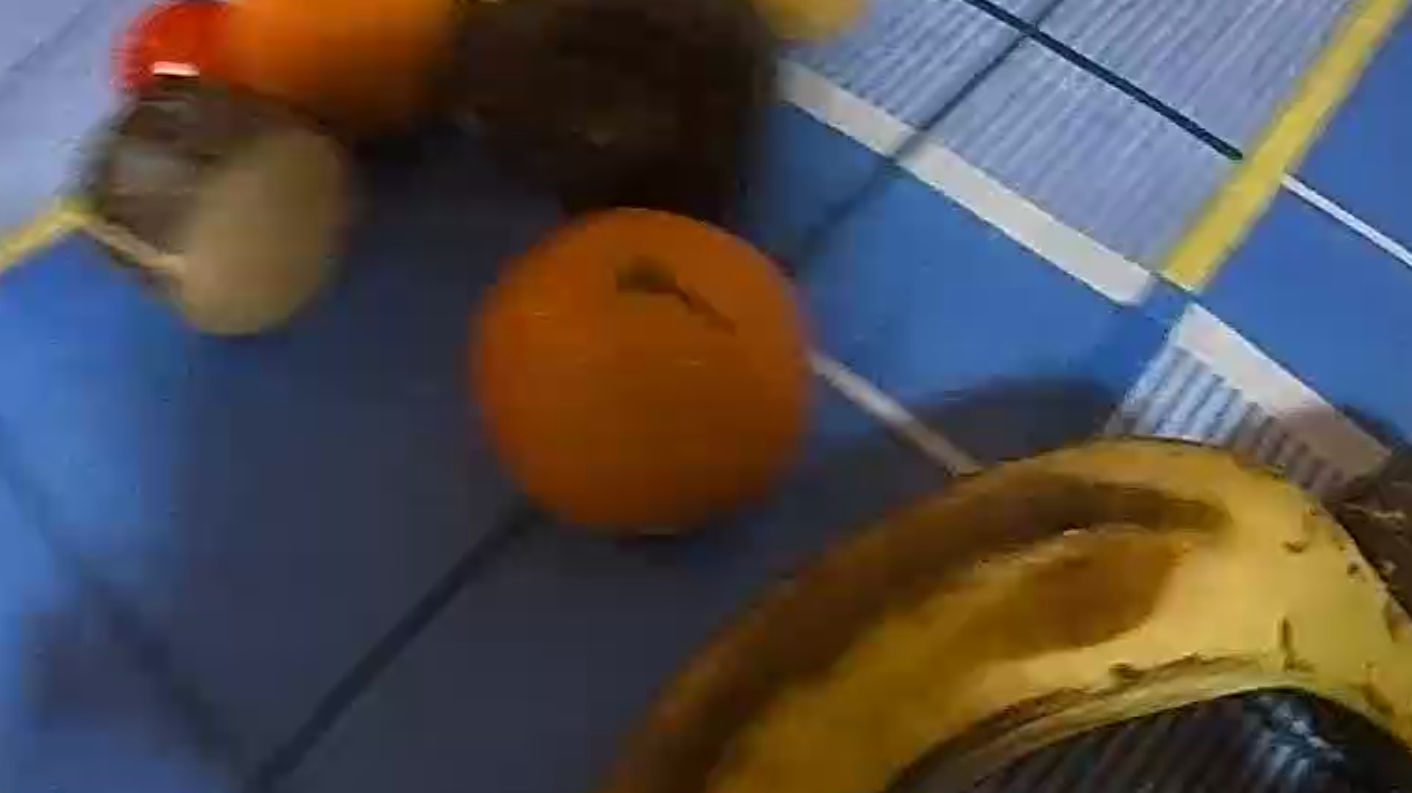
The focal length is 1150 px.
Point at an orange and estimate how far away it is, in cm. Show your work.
Location: (641, 369)
Edge pixels: (468, 372), (813, 372)
Apparent span = 813 - 468 = 345 px
Actual span ≈ 4.0 cm
Distance = focal length · actual span / apparent span = 1150 · 4.0 / 345 = 13.3 cm
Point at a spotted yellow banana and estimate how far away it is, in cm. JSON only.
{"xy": [865, 760], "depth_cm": 10.7}
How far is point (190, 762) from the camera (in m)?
0.14
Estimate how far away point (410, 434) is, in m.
0.16
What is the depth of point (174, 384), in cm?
16.3
